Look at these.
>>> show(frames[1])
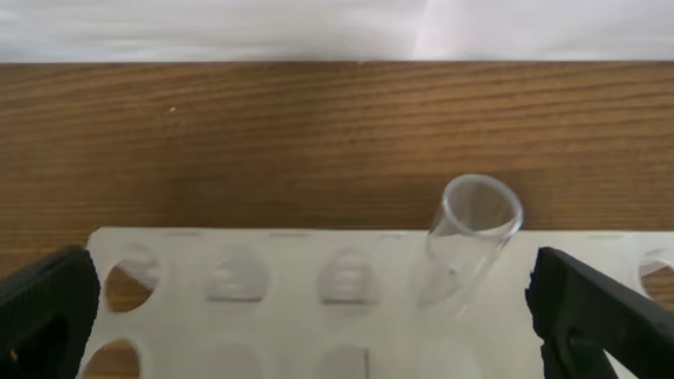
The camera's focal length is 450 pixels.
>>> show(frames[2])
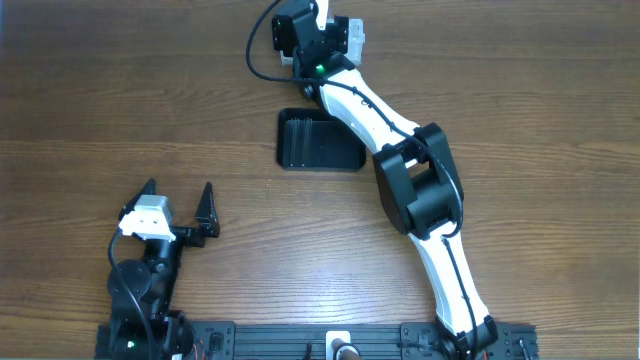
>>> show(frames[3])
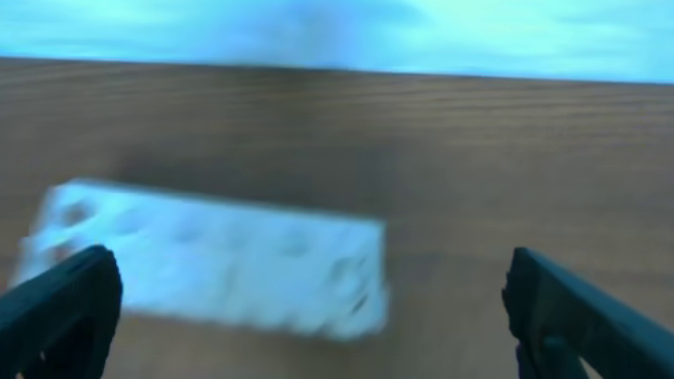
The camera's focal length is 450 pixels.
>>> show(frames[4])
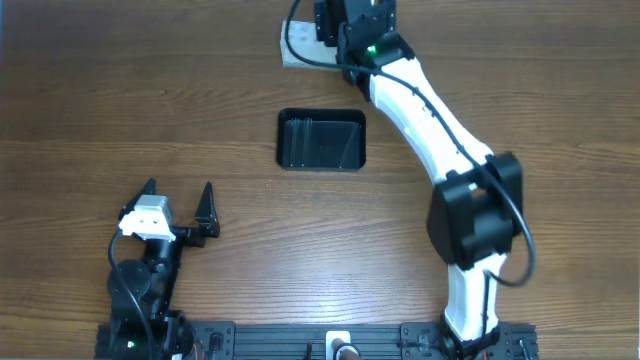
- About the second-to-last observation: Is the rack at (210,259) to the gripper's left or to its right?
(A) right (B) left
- B
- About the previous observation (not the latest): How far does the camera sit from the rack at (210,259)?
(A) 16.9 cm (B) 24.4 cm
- B
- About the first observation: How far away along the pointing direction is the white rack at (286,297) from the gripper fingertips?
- 1.5 cm
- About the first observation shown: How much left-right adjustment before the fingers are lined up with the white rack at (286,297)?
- Left: 0.9 cm
